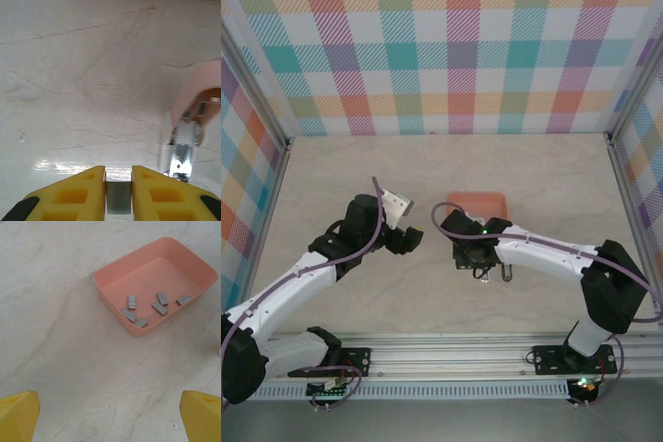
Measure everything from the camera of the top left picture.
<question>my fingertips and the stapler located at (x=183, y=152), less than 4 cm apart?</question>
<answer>no</answer>
